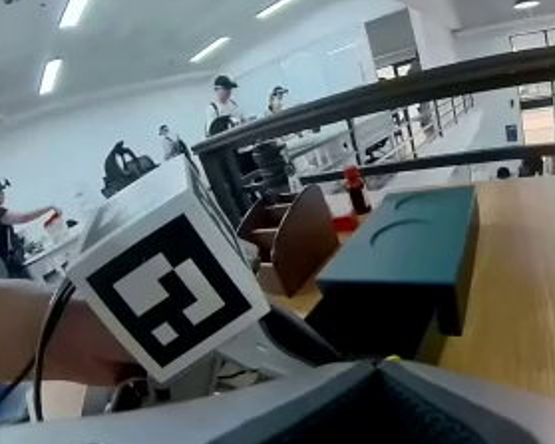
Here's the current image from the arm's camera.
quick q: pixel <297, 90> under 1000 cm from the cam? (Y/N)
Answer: Y.
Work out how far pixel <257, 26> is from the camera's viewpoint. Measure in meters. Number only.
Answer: 5.624
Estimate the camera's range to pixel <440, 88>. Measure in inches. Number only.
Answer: 24.0
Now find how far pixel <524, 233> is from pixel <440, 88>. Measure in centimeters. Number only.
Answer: 45.2
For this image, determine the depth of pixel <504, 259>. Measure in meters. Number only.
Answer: 0.305
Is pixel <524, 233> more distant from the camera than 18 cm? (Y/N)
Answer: Y.
